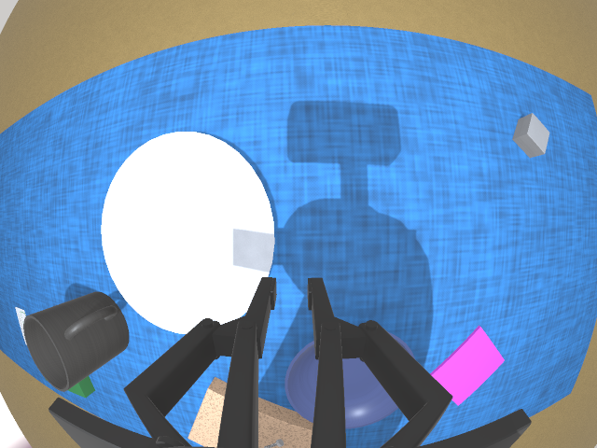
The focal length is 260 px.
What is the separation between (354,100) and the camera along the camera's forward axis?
0.748 ft

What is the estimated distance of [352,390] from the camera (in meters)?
0.23

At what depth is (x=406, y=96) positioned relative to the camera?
22.4 cm

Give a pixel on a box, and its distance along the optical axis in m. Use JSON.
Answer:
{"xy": [270, 422], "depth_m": 0.219}

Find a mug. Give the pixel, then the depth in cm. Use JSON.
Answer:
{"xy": [79, 347], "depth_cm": 16.9}

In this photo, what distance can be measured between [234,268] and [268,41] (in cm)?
24.1

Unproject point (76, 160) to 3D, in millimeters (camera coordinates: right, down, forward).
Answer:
(-301, -87, 251)

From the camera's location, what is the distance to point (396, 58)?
0.22 meters

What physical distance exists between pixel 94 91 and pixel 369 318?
45.1 centimetres

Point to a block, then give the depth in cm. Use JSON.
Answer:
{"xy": [531, 135], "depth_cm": 18.7}

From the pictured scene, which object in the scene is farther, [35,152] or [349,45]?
[35,152]

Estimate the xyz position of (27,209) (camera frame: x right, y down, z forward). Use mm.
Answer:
(-462, -25, 263)

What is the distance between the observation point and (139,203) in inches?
9.42

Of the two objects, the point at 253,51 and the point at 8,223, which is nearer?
the point at 253,51

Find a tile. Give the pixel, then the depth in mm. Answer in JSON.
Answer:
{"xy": [468, 366], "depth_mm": 224}

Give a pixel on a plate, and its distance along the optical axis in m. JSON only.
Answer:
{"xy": [187, 231], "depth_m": 0.238}

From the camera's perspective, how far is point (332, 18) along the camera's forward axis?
87.3 cm

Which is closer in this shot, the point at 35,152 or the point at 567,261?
the point at 567,261

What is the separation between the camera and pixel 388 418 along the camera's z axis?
0.775 feet

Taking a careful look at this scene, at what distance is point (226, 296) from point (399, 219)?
0.18m

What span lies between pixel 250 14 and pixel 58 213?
114.8 centimetres

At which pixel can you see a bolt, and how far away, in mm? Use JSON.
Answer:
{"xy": [278, 441], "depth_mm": 212}

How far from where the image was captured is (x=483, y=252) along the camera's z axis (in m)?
0.22
